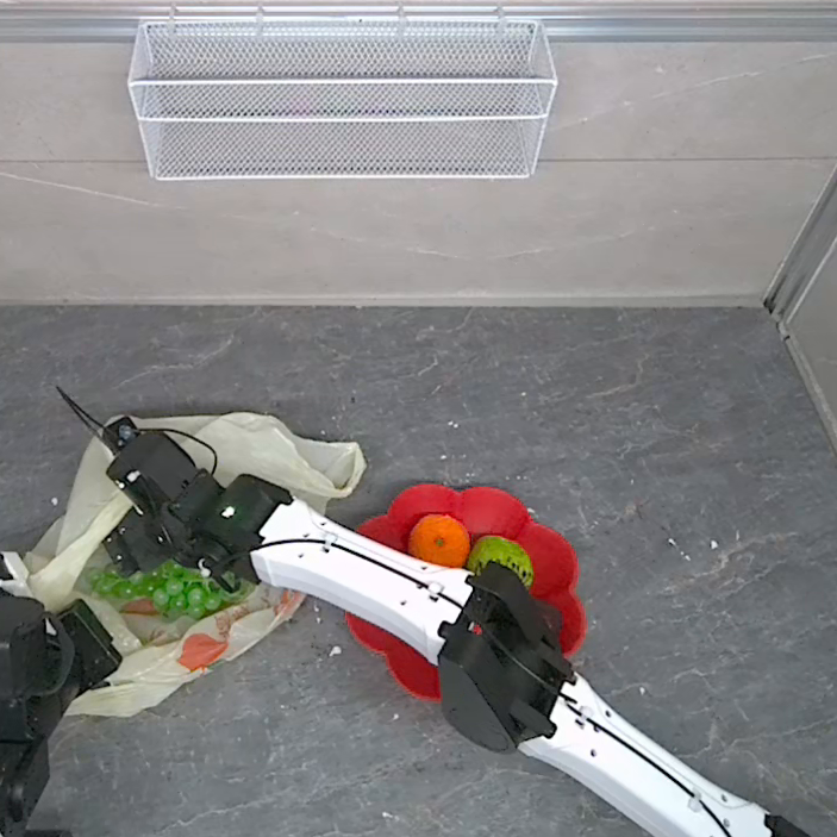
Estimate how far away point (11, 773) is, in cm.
56.9
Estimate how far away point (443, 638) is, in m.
0.633
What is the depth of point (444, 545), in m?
0.937
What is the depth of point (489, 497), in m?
1.002
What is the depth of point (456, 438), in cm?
108.9
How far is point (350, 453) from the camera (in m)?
0.960
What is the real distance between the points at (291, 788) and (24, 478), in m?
0.484
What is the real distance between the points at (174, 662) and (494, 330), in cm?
63.8
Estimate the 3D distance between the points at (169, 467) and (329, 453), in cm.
24.5
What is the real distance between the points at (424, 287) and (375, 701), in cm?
59.9
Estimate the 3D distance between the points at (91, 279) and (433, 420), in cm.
53.1
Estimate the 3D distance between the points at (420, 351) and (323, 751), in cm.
53.8
